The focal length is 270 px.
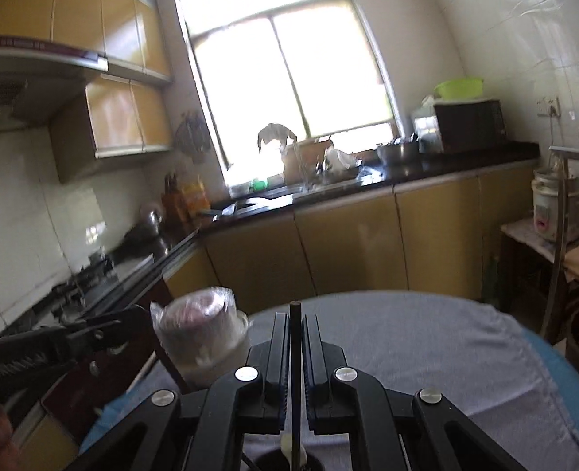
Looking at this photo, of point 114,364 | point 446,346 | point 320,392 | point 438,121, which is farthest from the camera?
point 438,121

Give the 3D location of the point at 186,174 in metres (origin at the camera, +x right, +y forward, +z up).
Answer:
(-0.664, 1.650, 0.396)

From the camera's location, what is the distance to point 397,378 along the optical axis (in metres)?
0.365

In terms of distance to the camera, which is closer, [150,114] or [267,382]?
[267,382]

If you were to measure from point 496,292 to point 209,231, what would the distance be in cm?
140.1

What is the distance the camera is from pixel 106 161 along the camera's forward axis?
1057mm

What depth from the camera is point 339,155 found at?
125.6cm

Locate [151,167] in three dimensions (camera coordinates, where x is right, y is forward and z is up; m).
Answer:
(-0.935, 1.641, 0.470)

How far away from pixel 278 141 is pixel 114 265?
1.004 m

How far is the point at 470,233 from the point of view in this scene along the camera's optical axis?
1036 mm

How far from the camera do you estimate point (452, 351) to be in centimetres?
36.7

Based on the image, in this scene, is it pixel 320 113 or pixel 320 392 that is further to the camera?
pixel 320 113

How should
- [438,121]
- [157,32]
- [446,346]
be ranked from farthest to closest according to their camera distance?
1. [157,32]
2. [438,121]
3. [446,346]

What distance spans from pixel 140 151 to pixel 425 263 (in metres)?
1.490

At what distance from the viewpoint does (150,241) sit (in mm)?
1325

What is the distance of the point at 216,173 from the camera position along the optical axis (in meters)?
1.655

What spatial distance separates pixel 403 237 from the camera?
1083 millimetres

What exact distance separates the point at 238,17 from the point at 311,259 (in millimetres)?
1645

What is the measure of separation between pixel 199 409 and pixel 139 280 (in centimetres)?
78.1

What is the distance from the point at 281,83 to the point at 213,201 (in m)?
0.872

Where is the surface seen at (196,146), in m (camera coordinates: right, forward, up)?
(-0.581, 1.587, 0.564)

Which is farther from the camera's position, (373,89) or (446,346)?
(373,89)

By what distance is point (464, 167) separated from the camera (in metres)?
0.972
